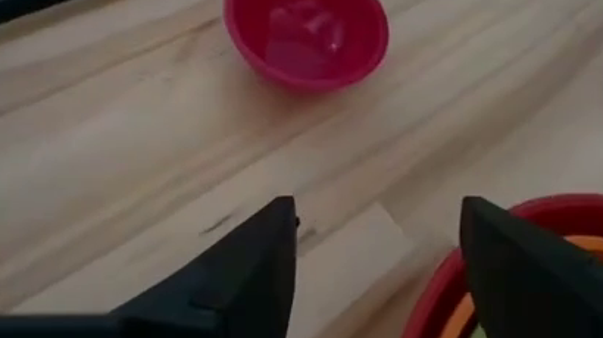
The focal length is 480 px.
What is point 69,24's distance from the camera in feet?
1.14

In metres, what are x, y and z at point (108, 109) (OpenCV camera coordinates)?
(-0.128, -0.040, 0.327)

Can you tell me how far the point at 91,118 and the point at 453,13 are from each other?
320 mm

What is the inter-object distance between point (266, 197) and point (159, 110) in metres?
0.10

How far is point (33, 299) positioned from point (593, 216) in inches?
12.13

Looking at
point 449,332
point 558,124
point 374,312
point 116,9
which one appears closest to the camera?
point 449,332

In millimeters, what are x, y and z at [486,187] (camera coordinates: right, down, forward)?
(143, 14, 360)

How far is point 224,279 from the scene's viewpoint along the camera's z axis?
0.225ft

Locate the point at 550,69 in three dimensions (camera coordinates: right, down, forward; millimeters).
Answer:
(236, -94, 426)

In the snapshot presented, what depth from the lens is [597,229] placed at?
0.816 feet

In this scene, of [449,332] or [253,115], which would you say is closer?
[449,332]

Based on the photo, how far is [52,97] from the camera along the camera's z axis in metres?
0.32

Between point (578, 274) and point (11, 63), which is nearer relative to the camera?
point (578, 274)

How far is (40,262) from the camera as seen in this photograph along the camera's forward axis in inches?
11.18

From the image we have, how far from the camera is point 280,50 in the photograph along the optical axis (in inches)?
14.04

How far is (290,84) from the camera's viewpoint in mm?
309

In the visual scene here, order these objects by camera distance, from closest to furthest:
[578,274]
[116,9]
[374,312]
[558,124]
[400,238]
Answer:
[578,274], [374,312], [400,238], [116,9], [558,124]

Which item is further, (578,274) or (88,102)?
(88,102)

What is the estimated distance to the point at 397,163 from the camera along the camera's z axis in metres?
0.35

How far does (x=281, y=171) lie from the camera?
1.094 ft

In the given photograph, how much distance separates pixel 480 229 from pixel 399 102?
0.30 metres

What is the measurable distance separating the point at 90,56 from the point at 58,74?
0.079 feet

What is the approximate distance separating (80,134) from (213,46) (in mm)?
113
